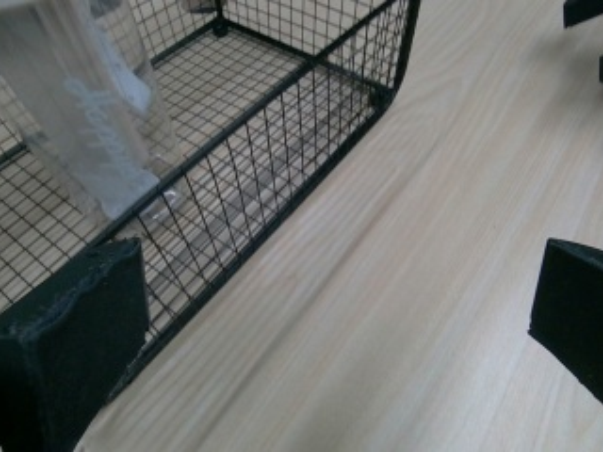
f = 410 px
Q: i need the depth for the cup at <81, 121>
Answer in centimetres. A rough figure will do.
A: 19 cm, roughly.
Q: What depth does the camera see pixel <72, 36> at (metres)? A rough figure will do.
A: Estimated at 0.17 m.
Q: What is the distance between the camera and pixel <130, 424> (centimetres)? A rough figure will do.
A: It's roughly 21 cm from the lens.
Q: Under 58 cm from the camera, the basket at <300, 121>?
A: Yep.
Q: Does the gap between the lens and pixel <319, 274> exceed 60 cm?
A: Nope.
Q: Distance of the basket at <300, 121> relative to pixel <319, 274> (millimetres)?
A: roughly 134 mm
